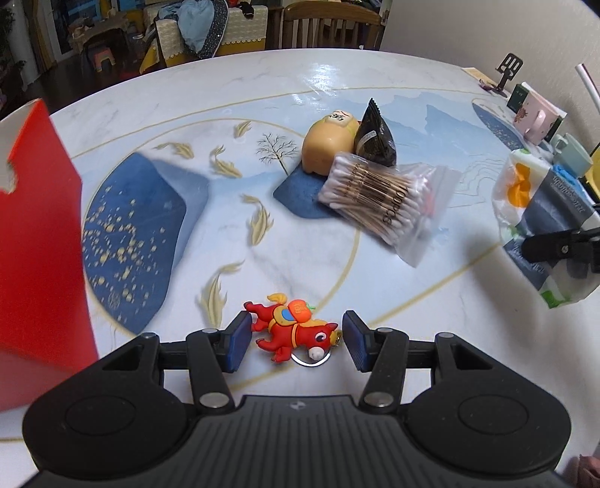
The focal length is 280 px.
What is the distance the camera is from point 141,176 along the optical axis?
0.768 ft

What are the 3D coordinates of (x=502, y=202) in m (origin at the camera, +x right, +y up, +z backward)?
(0.154, 0.036, -0.168)

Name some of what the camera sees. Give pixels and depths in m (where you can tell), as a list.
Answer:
- red box (38, 244)
- desk (338, 75): 0.383 m
- tan toy (326, 145): 0.218 m
- black pyramid-shaped packet (375, 135): 0.191 m
- small red horse keychain (294, 332): 0.146 m

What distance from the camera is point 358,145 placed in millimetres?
206

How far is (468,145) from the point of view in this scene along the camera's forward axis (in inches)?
12.94

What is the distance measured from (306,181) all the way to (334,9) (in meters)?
1.01

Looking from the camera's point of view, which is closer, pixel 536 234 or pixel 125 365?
pixel 125 365

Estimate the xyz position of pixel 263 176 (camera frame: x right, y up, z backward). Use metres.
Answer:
(-0.031, 0.065, -0.245)

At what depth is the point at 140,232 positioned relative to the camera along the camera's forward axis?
203mm

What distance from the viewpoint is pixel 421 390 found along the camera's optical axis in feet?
0.52

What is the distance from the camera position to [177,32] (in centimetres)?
116.4

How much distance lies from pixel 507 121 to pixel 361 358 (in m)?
0.62

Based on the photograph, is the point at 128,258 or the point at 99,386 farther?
the point at 128,258

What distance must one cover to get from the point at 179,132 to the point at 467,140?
0.39 meters

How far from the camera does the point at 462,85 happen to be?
0.48m

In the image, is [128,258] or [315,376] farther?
[128,258]

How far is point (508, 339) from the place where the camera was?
18.4 cm

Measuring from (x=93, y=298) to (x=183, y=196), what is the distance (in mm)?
115
